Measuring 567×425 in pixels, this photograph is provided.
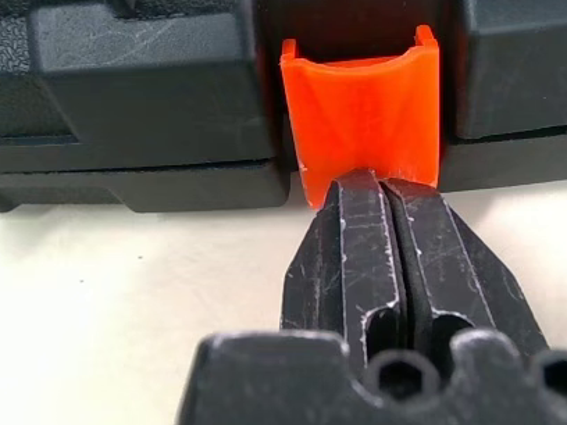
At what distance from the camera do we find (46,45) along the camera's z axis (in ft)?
0.308

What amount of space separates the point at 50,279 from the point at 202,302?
0.136 feet

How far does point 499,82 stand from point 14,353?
12.5 cm

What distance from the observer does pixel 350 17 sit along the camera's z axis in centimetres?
9.2

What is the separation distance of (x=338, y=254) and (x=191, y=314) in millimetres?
73

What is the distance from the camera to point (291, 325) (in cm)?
6.5

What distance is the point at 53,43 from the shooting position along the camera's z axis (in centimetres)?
9.4

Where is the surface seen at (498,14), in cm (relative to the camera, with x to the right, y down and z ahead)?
(3.2, -3.0, 7.8)

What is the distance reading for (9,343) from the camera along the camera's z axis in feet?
0.461

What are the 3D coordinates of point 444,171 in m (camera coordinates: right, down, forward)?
(0.034, -0.009, 0.113)

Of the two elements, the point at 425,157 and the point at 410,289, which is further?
the point at 425,157

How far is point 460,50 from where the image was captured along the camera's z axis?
0.085 meters

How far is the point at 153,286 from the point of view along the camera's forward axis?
0.141 meters

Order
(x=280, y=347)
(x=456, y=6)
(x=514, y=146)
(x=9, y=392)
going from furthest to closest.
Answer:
1. (x=9, y=392)
2. (x=514, y=146)
3. (x=456, y=6)
4. (x=280, y=347)

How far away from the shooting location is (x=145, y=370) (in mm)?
131

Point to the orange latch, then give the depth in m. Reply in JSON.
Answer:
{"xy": [364, 115], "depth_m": 0.091}

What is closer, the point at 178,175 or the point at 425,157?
the point at 425,157

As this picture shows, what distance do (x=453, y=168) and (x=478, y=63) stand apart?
0.109ft
